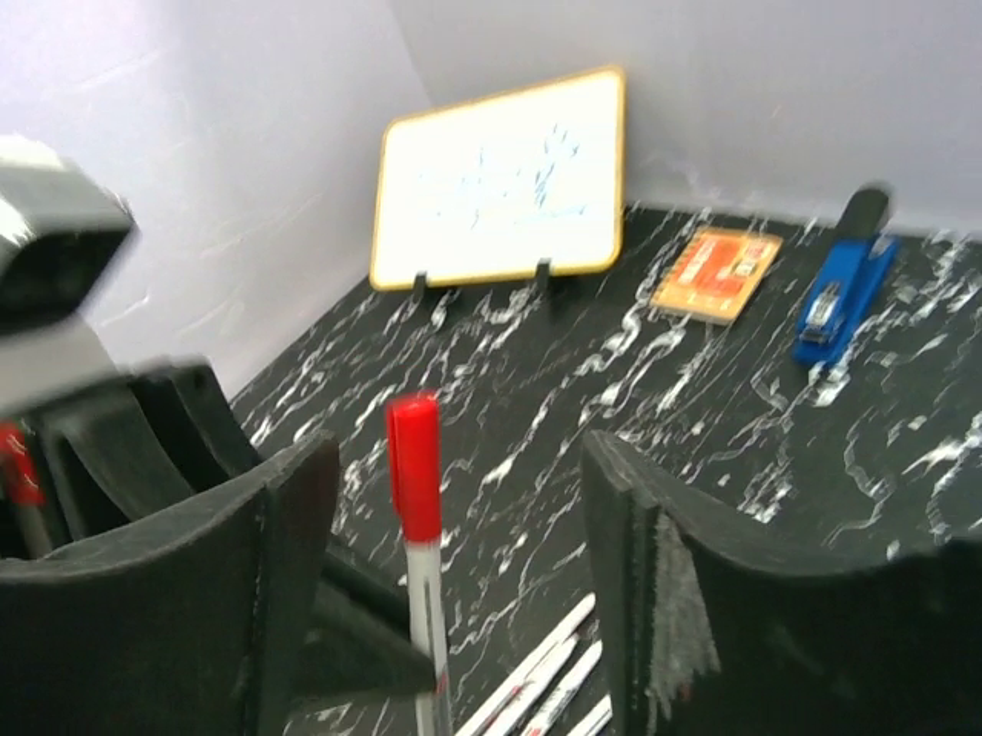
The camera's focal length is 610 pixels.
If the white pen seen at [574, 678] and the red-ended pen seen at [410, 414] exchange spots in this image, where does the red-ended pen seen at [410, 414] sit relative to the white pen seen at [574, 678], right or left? right
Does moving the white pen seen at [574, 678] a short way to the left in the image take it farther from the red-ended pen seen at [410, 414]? no
